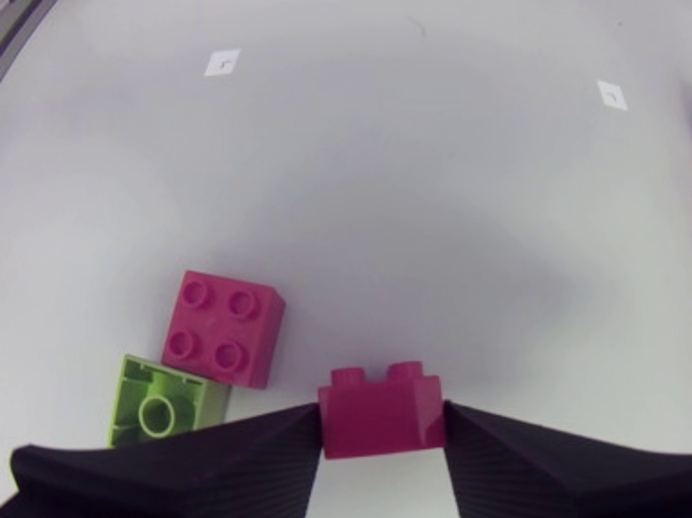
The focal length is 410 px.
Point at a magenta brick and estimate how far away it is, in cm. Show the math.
Pixel: (382, 410)
Edge pixels: (378, 380), (386, 454)
Span in pixels = sqrt((386 - 378)**2 + (454 - 380)**2) = 74 px
Physical span ~ 2.4 cm
Distance from the camera = focal length * physical span / span in pixels = 410 * 2.4 / 74 = 13.3 cm
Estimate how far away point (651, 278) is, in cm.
14.8
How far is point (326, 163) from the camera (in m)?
0.153
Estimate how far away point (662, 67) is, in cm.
18.3
